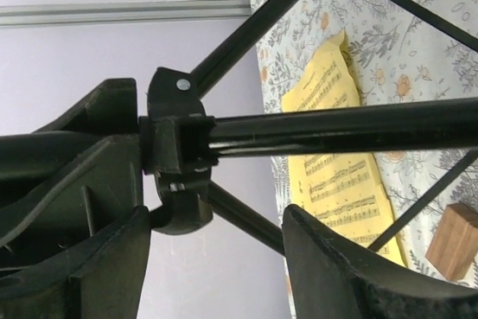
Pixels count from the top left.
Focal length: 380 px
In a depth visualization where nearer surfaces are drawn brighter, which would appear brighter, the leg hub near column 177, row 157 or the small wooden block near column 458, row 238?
The leg hub
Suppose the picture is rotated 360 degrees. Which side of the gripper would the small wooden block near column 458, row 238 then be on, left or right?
Right
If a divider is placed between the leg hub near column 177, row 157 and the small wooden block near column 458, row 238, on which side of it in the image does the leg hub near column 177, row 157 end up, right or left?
Left
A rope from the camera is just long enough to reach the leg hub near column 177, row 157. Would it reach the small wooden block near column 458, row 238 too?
No
